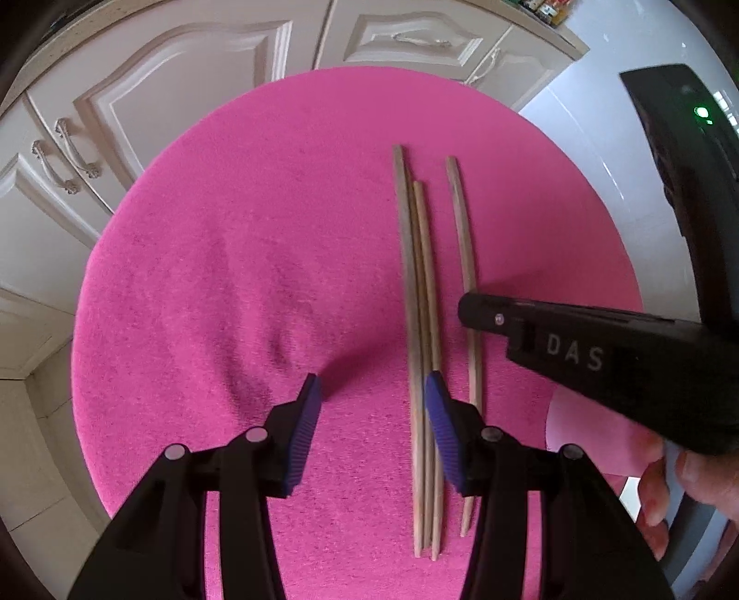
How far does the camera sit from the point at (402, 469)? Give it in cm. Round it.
13 cm
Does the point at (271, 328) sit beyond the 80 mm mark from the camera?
Yep
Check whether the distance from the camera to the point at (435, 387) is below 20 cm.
Yep
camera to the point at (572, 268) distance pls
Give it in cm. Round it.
20 cm
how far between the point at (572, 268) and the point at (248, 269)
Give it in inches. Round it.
10 in
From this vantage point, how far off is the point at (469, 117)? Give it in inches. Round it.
8 in
